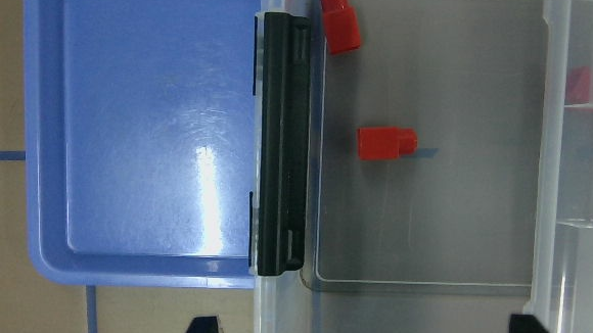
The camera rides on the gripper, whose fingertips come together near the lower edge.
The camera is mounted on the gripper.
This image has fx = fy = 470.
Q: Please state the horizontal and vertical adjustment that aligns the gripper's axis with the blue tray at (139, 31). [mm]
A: You'd move 205 mm left and 144 mm up.
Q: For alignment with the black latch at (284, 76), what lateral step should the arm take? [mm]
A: It's 43 mm left.
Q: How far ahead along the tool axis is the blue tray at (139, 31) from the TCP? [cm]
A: Close to 33.5 cm.
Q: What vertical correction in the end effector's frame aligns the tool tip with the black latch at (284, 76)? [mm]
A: You'd move 90 mm up.
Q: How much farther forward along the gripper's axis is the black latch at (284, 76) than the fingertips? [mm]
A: Looks like 167 mm.
